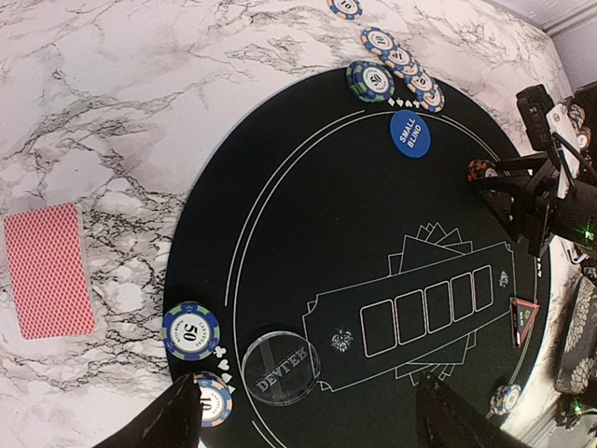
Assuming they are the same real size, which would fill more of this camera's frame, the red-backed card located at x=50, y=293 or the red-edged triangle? The red-backed card
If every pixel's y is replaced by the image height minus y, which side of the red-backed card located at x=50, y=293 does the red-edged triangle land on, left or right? Right
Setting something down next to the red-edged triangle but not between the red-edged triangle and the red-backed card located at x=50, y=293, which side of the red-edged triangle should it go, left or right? Right
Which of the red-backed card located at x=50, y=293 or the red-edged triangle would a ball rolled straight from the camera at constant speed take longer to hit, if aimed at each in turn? The red-edged triangle
